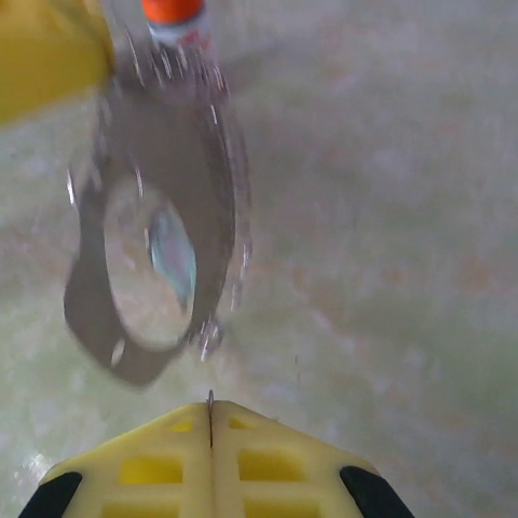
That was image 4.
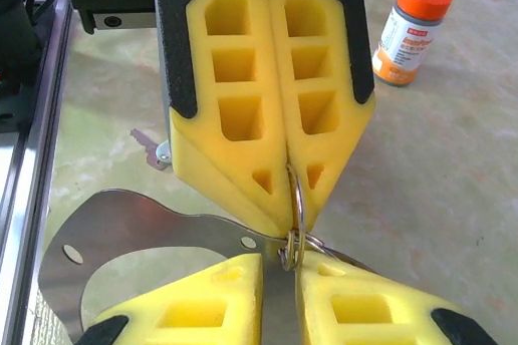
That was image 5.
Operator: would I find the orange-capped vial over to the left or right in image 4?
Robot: left
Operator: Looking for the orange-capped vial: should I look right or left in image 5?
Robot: right
